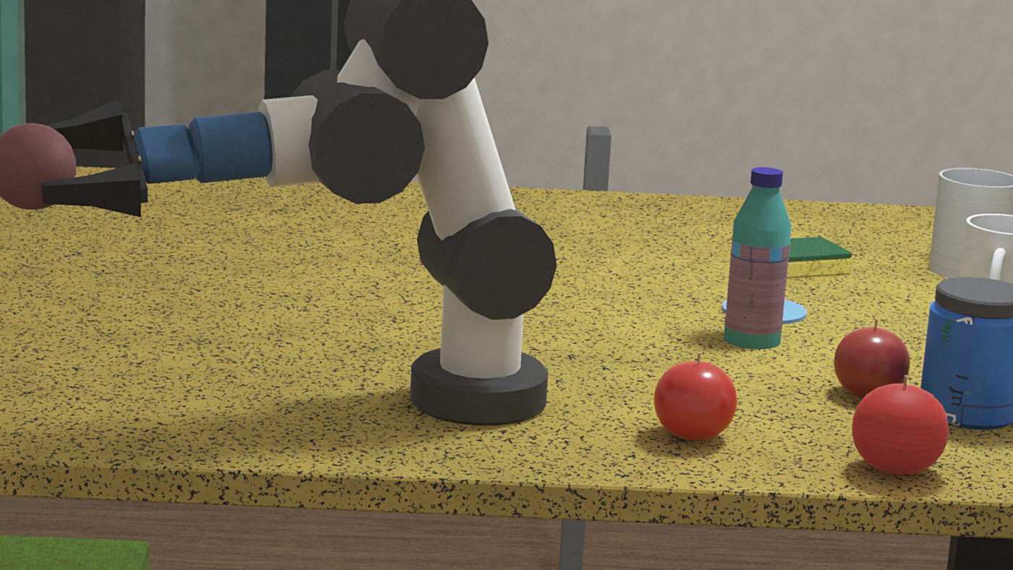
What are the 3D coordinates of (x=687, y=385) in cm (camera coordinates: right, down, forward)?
(14.9, 8.3, 167.6)

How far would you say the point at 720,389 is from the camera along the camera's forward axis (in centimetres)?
167.9

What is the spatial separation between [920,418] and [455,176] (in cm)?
42.1

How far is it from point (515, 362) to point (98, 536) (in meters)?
2.070

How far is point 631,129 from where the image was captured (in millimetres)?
4900

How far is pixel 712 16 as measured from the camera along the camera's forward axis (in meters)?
4.859

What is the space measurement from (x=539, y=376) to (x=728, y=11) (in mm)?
3250

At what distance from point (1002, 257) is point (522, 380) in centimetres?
55.2

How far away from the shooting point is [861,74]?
4.978 meters

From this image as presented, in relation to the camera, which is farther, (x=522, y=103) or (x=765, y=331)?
(x=522, y=103)

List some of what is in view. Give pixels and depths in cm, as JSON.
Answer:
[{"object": "bottle", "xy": [758, 265], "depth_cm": 193.0}, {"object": "ball", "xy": [32, 163], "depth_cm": 153.6}]

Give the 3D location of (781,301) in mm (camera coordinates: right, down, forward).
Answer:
(263, 16, 1952)

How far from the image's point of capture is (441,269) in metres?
1.705

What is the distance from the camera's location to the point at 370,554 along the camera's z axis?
3619mm

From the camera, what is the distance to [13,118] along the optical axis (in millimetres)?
4539

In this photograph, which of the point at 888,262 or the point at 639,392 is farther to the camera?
the point at 888,262

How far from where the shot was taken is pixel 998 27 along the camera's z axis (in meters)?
5.015
